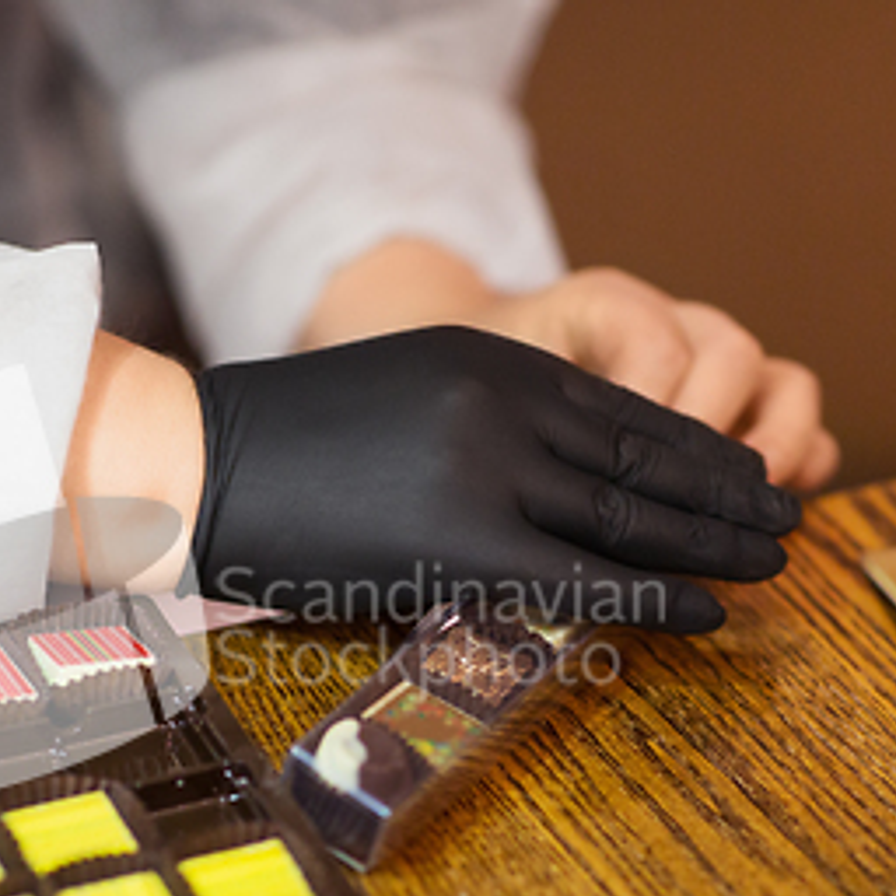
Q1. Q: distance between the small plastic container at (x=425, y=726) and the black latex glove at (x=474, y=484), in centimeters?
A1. About 8.5 cm

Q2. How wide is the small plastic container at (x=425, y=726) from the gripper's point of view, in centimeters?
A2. About 3.6 cm

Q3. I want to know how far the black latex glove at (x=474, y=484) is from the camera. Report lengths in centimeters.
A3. About 59.8 cm

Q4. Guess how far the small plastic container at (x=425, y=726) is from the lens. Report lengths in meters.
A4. About 0.548 m

